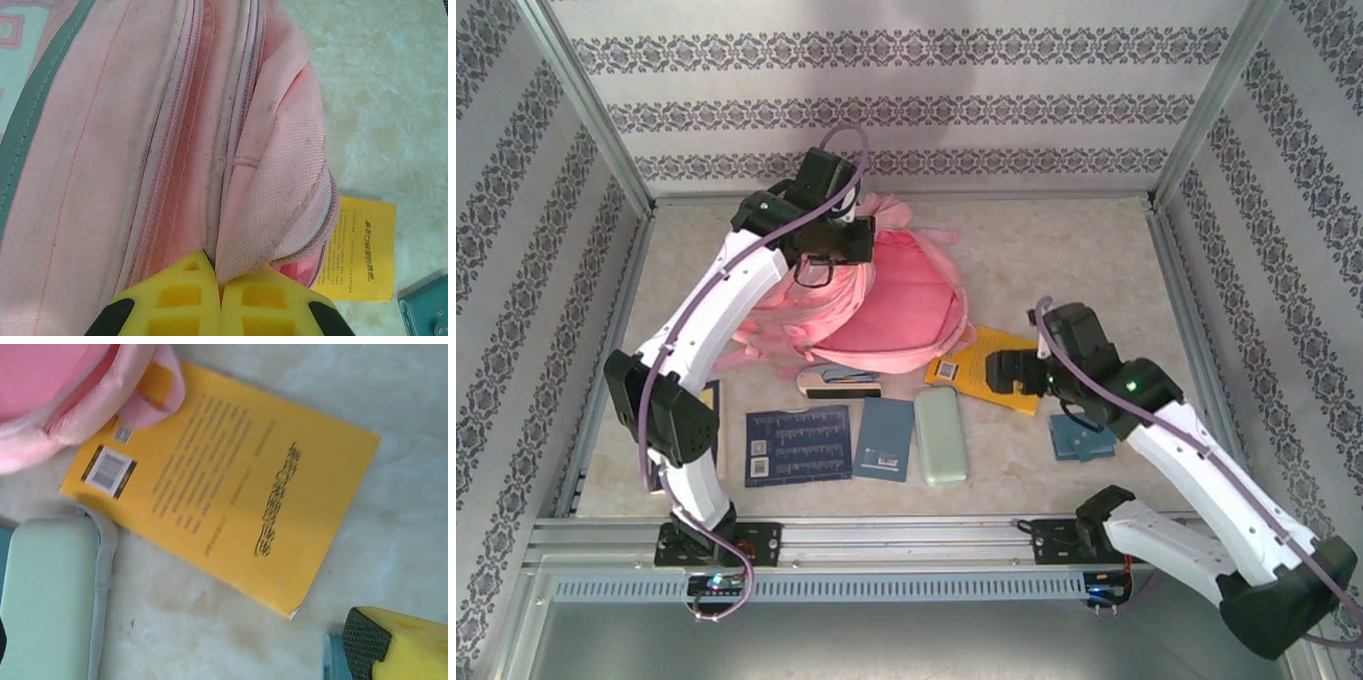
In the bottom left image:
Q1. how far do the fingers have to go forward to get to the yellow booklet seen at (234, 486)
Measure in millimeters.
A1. 169 mm

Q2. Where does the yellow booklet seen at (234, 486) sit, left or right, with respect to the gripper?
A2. right

